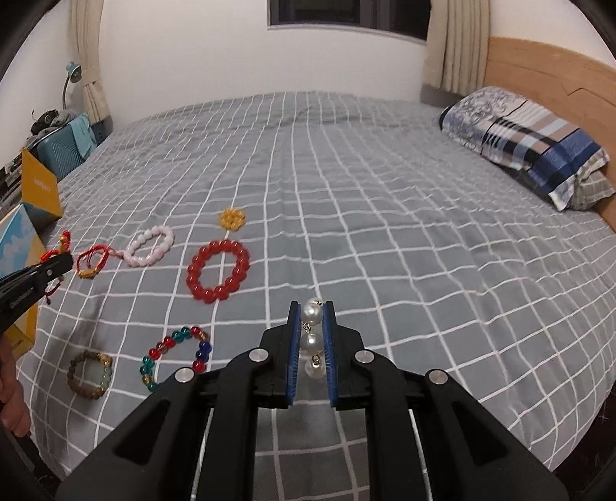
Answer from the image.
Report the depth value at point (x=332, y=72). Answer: 90.1 centimetres
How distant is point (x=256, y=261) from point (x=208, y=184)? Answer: 23.4 centimetres
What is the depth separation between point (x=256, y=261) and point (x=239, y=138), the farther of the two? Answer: 40.3 centimetres
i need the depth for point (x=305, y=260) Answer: 24.7 centimetres
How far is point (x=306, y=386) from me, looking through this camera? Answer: 15.1 centimetres
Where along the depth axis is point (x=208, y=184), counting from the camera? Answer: 39.3 centimetres
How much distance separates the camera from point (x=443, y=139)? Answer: 69.9 centimetres
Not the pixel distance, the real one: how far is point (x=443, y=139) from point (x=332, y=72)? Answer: 61.3 centimetres
